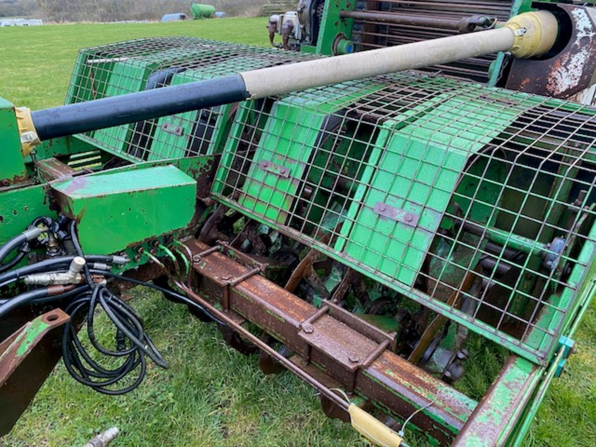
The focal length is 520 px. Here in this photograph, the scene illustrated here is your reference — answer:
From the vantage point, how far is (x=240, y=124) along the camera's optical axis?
292cm

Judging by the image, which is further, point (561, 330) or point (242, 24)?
point (242, 24)

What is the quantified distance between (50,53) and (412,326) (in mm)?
17262

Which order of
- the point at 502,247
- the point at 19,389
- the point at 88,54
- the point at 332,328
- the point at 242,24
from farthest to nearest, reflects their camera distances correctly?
the point at 242,24 → the point at 88,54 → the point at 502,247 → the point at 332,328 → the point at 19,389

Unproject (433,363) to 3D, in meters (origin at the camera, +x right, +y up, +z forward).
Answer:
(0.64, -0.66, 2.47)

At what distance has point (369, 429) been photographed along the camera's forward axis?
5.53ft

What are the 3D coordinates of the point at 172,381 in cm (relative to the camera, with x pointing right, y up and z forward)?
(-68, -85, 281)

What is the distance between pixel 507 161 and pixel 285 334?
45.5 inches

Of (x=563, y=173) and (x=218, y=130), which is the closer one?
(x=563, y=173)

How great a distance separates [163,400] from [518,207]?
215 centimetres

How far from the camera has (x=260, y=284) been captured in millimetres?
2391

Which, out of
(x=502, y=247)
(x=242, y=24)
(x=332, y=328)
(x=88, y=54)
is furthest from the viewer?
(x=242, y=24)

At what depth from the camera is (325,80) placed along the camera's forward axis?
2.44 metres

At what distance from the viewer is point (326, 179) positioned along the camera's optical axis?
119 inches

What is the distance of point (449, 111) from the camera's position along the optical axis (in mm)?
2582

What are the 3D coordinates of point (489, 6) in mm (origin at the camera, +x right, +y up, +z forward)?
(1285, 1458, 3504)

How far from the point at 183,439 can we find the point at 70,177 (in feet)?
4.38

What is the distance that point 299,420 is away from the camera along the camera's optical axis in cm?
263

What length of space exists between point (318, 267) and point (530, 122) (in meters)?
1.37

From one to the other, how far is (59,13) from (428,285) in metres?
39.8

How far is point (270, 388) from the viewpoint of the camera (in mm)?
2793

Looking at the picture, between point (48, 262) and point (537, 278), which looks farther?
point (537, 278)

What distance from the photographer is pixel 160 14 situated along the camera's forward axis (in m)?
37.0
